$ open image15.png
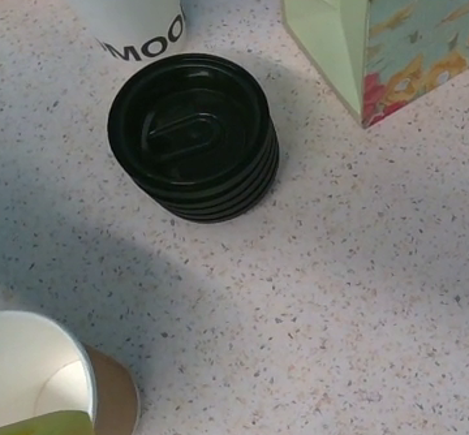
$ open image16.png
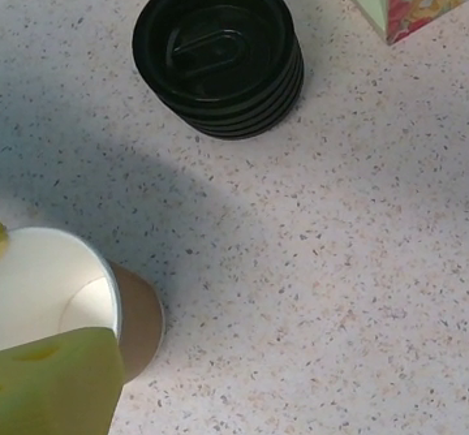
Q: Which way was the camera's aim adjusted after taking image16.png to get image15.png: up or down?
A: up
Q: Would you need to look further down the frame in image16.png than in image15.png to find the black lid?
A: no
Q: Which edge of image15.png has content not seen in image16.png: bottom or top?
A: top
